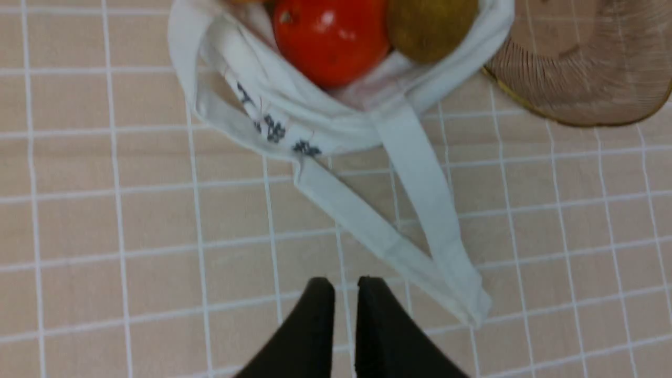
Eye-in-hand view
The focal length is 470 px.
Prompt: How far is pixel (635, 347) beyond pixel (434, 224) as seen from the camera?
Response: Close to 0.10 m.

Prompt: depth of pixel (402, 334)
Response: The camera is 0.09 m from pixel (402, 334).

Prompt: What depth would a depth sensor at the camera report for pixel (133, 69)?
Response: About 0.32 m from the camera.

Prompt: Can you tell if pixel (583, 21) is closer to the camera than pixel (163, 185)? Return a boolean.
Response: False

